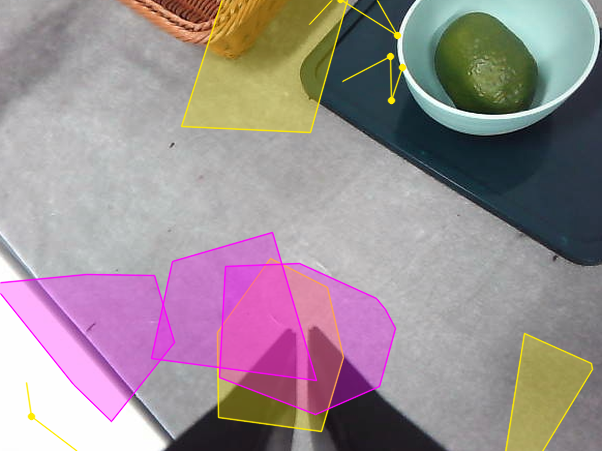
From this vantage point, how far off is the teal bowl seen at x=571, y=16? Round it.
Roughly 0.30 metres
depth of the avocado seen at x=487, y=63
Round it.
Roughly 0.30 metres
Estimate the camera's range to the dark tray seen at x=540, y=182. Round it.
Roughly 0.32 metres
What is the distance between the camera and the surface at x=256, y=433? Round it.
Roughly 0.07 metres
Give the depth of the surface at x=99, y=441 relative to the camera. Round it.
Roughly 0.32 metres
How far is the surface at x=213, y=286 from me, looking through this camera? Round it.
Roughly 0.34 metres
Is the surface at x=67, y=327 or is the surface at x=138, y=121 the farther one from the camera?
The surface at x=138, y=121
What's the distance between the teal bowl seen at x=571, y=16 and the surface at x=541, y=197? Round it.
Roughly 0.12 metres
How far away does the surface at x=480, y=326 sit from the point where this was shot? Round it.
Roughly 0.30 metres
